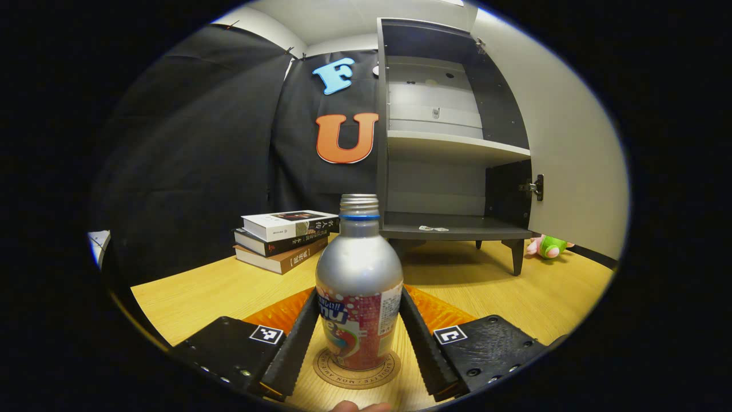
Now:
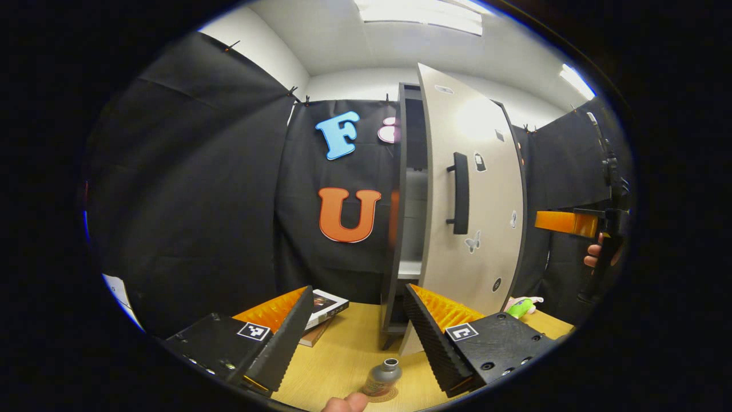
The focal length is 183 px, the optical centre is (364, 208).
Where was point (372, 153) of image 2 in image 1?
[368, 85]
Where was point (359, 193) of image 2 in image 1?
[357, 116]
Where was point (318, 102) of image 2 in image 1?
[314, 56]
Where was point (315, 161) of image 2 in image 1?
[313, 98]
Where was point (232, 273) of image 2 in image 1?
[222, 205]
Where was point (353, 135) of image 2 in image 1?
[349, 74]
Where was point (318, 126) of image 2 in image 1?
[315, 71]
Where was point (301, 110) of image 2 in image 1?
[298, 64]
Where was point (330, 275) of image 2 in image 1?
[327, 202]
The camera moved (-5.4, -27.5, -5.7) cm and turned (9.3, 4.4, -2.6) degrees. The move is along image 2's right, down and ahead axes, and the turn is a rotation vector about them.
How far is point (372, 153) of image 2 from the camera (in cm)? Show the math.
In image 1: (368, 85)
Lens distortion: too large to triangulate
Depth ≈ 93.7 cm
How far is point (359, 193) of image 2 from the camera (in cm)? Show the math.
In image 1: (357, 116)
Lens distortion: too large to triangulate
Depth ≈ 87.1 cm
